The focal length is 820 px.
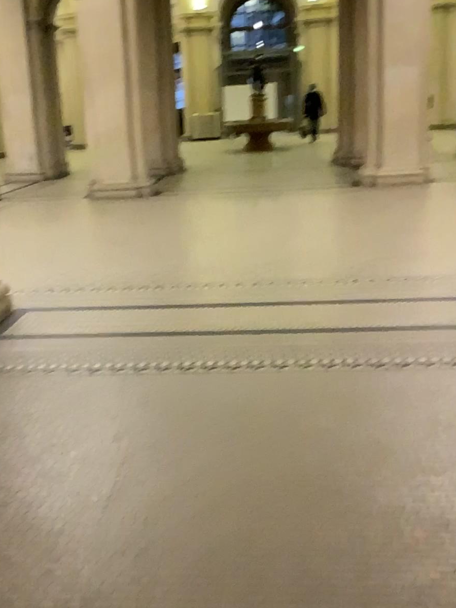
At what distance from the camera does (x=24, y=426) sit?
3637mm

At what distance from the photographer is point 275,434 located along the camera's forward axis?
3.51m

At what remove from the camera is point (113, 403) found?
3.90 m

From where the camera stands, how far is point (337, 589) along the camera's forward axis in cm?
237

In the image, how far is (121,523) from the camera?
9.09ft

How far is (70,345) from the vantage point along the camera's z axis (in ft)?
15.8

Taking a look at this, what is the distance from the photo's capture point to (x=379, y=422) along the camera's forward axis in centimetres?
361

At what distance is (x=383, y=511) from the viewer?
282 centimetres

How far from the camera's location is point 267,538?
266 cm
